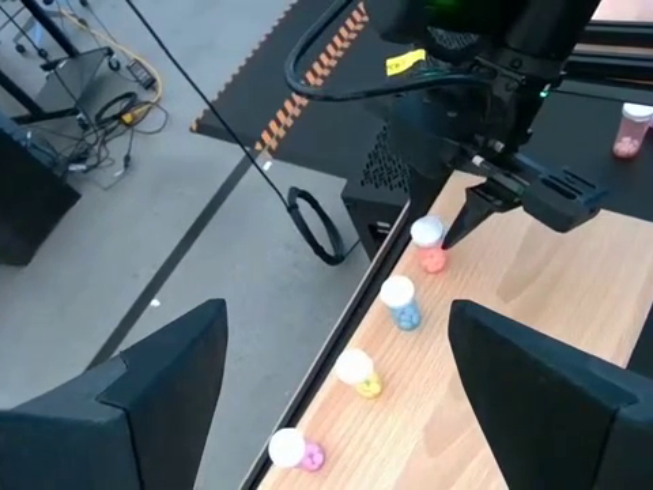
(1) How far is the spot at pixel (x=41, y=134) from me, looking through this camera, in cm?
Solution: about 253.4 cm
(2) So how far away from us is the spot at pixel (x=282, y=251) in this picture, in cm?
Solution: about 163.2 cm
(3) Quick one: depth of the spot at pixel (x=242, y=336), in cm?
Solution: about 149.4 cm
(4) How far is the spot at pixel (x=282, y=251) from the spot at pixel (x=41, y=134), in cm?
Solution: about 192.5 cm
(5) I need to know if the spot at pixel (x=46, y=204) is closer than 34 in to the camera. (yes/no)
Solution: no
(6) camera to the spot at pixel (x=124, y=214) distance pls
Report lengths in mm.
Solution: about 2029 mm
